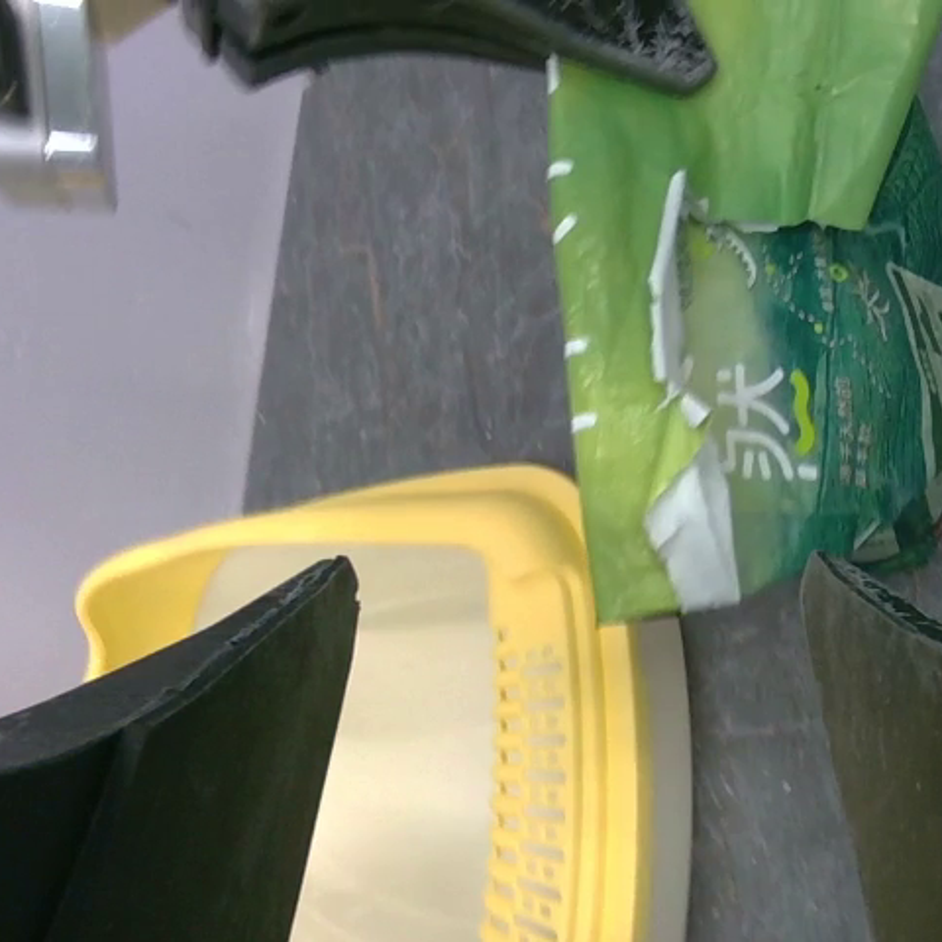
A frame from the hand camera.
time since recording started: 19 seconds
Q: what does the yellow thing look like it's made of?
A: plastic
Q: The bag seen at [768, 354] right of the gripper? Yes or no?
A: yes
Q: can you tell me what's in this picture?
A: a torn green package with white lettering sits next to a yellow-rimmed plastic container on a dark grey surface, with dark gripper parts around the edges.
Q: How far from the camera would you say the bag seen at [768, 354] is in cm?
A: It's roughly 22.0cm from the lens.
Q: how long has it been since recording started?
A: it's been 19 seconds since recording started.
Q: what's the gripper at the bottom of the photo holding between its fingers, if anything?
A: nothing, it looks empty
